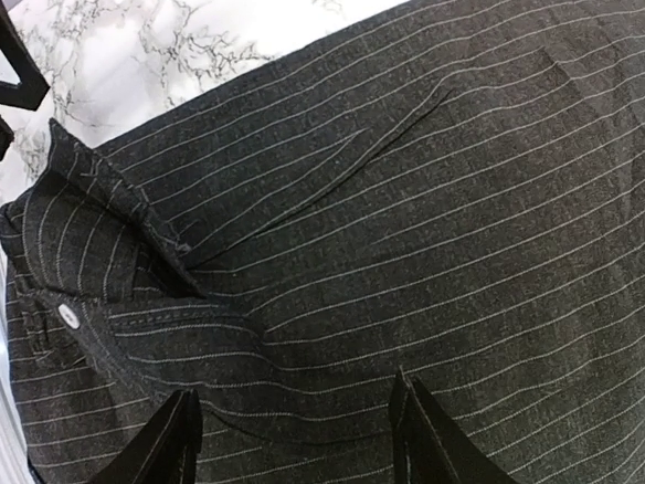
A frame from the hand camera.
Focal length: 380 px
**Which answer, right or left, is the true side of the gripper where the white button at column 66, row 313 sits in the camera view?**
left

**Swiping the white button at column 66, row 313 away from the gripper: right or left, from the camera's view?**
left

